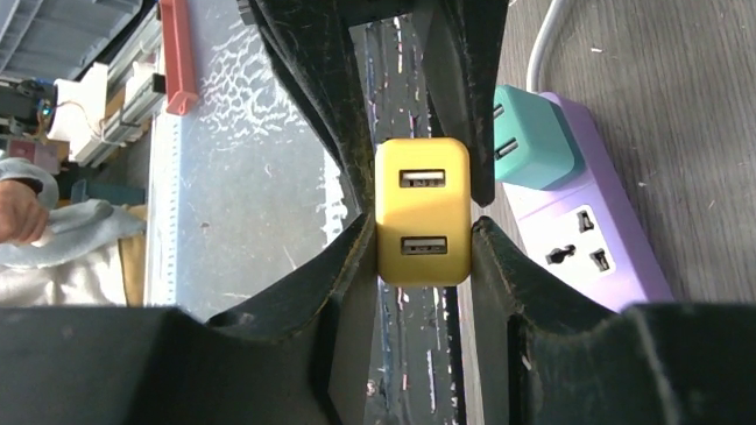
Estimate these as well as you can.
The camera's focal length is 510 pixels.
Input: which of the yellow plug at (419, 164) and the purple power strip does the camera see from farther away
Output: the purple power strip
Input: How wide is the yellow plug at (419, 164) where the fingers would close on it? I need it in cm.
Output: 2.5 cm
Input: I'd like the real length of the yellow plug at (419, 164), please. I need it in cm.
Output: 3.9 cm
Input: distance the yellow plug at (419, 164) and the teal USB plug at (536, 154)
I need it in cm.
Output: 9.0 cm
